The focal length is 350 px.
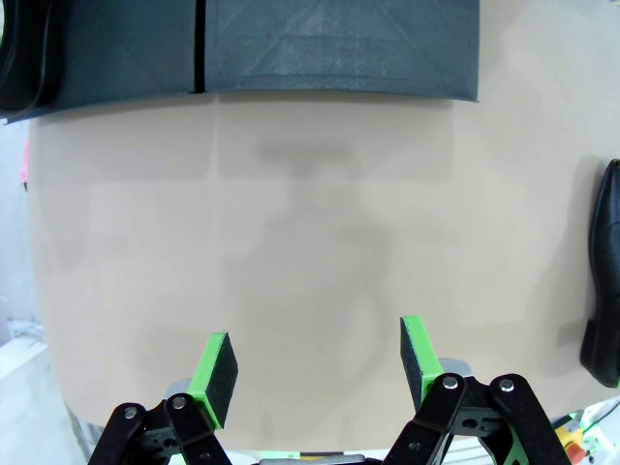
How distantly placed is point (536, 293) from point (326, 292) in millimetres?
235

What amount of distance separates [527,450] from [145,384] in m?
0.389

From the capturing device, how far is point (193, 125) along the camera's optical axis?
30.6 cm

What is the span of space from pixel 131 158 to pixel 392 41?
0.260 m

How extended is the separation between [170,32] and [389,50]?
16.9 centimetres

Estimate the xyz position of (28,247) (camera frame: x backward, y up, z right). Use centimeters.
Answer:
(-125.2, -4.4, -130.5)

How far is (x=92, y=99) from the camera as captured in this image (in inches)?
9.42

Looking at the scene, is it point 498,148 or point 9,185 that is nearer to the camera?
point 498,148

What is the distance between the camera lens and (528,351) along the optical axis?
0.344m

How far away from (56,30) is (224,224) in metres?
0.246

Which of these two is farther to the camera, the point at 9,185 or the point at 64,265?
the point at 9,185

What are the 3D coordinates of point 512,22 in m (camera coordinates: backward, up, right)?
(-0.287, 0.235, 0.220)

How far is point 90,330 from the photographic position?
13.28 inches

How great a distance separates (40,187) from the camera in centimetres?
31.2

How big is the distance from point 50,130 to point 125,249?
0.548 feet

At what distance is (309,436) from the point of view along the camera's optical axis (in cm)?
35.6

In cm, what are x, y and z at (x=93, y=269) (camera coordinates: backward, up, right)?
(-32.7, -3.4, -23.3)

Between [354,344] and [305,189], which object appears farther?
[354,344]

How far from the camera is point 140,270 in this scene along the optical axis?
327mm

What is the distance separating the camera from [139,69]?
23.3 cm

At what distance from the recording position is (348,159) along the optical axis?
1.023 feet
